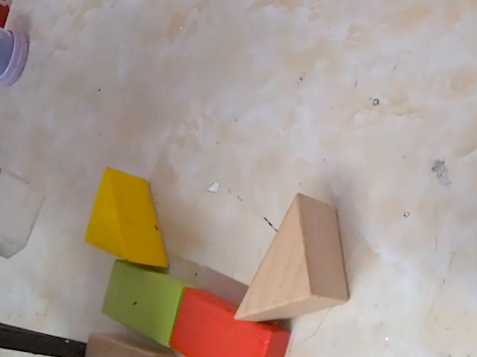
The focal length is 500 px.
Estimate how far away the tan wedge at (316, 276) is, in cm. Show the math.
Physical size ≈ 3.8 cm
Edge pixels: (267, 252), (348, 293)
Size in the image = √((348 - 267)² + (293 - 252)²) = 91 px
Distance = focal length · physical size / size in the image = 500 · 3.8 / 91 = 20.9 cm
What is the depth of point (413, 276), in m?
0.201
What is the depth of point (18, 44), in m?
0.415
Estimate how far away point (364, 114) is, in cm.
22.6
